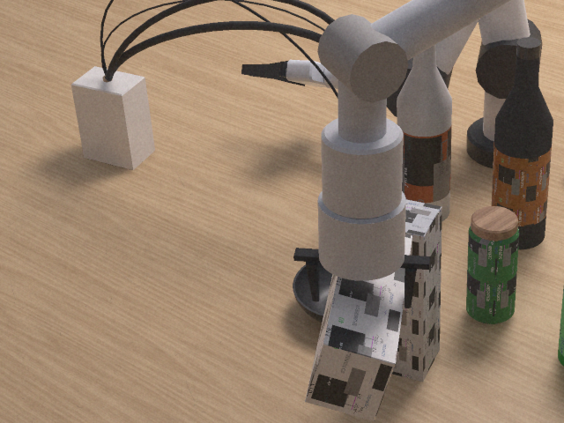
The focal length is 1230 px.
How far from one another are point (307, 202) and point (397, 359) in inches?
15.93

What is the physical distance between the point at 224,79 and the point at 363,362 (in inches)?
46.07

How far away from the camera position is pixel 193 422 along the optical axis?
1.466 metres

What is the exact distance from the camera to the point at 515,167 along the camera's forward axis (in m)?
1.634

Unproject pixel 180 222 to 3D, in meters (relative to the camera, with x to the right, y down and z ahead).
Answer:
(-0.151, 0.016, 1.812)

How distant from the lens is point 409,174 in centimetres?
172.8

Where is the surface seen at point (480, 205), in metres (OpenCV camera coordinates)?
(0.291, -0.008, 1.801)

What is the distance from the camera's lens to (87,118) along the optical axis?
192.3cm

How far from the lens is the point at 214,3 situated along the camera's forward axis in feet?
7.982

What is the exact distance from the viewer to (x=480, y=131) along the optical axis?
1.905 meters

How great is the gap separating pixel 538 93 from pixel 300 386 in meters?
0.489

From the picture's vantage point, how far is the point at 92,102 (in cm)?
189.9

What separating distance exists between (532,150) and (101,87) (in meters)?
0.671

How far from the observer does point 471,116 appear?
2012 millimetres

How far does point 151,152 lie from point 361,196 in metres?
0.959

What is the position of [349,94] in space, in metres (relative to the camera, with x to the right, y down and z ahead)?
(0.056, -0.097, 1.024)

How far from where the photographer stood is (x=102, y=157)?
1.954 m

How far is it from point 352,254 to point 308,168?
83.3 centimetres
